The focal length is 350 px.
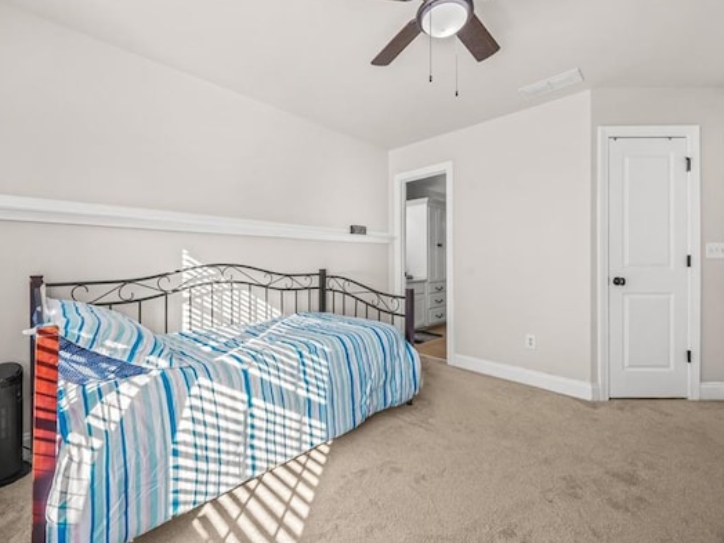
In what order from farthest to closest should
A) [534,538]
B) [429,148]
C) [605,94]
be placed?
1. [429,148]
2. [605,94]
3. [534,538]

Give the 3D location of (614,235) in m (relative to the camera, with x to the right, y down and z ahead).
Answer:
(1.91, -0.27, 2.66)

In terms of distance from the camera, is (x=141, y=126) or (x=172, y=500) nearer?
(x=172, y=500)

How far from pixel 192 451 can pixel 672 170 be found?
3.55 metres

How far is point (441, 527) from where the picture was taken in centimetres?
135

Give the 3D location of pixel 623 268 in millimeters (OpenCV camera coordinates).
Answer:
(1979, -20, 2654)

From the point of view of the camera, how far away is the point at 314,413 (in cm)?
187

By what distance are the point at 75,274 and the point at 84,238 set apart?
211 mm

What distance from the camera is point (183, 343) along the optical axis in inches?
77.3

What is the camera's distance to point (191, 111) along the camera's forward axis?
2.46 meters

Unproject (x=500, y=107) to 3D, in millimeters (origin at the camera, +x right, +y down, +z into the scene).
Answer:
(1155, -1367, 2933)

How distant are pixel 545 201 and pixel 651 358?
143 cm

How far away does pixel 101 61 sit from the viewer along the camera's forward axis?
209cm

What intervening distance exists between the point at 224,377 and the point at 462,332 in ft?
8.05

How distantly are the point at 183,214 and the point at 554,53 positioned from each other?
259 cm

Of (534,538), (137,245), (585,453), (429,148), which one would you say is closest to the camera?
(534,538)

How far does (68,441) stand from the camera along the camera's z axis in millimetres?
1121

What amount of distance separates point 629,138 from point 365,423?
111 inches

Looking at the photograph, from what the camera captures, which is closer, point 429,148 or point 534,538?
point 534,538

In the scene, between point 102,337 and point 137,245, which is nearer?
point 102,337

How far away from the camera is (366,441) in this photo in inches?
79.0

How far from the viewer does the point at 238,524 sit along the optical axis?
1383mm

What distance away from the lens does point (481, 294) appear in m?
3.29
